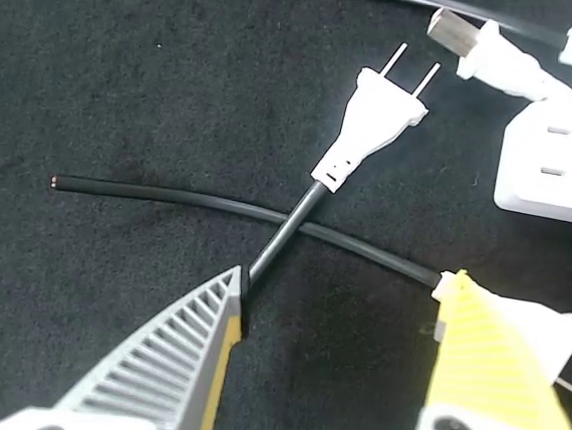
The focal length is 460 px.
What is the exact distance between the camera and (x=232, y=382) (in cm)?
14.6

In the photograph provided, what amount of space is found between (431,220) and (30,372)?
0.143 meters

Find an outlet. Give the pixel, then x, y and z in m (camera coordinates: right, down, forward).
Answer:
(556,158), at (0.073, -0.015, 0.126)

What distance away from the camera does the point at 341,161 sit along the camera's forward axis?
144 mm

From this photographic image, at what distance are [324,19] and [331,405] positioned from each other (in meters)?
0.127

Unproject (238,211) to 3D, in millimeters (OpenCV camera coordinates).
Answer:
(-16, -1, 152)

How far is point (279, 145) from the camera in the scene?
0.508ft

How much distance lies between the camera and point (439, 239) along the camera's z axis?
14.5 cm

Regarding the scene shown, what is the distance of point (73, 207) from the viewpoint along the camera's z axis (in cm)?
16.0

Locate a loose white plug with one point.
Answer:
[380,114]

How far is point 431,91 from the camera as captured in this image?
15.2 cm

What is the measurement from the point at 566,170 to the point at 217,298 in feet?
0.323

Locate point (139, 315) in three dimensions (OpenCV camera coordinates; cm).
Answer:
(-4.9, 3.4, 15.3)

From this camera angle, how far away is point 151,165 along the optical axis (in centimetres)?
15.9

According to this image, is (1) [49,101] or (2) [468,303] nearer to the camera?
(2) [468,303]

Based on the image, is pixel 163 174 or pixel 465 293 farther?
pixel 163 174

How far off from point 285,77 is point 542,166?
0.274ft

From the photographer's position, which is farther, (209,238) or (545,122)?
(209,238)

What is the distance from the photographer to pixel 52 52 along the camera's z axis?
169mm
